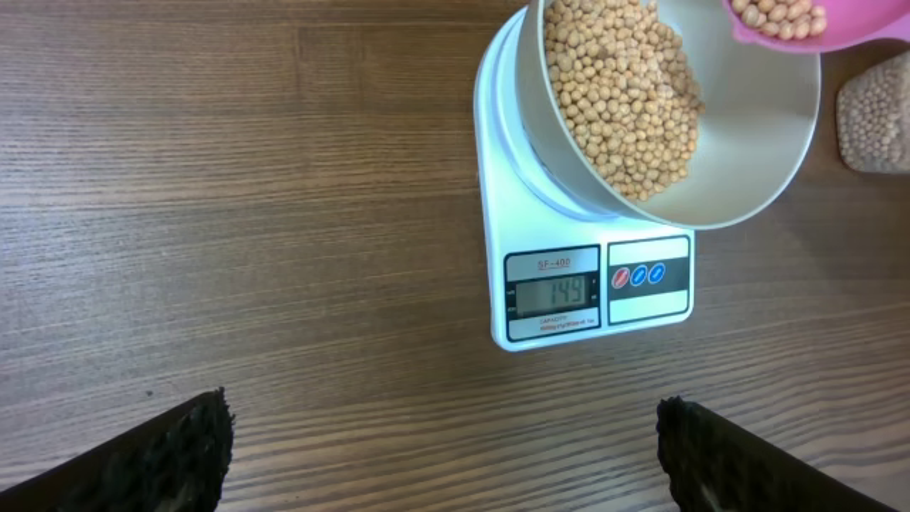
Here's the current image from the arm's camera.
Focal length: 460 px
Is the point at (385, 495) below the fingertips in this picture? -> yes
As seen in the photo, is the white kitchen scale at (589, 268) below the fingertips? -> no
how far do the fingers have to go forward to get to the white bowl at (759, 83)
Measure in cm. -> 21.1 cm
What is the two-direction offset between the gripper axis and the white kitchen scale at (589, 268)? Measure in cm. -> 8.5 cm to the right, 6.3 cm down
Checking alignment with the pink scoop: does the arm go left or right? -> right
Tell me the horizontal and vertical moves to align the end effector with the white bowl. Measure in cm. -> 17.6 cm to the right, 4.6 cm up
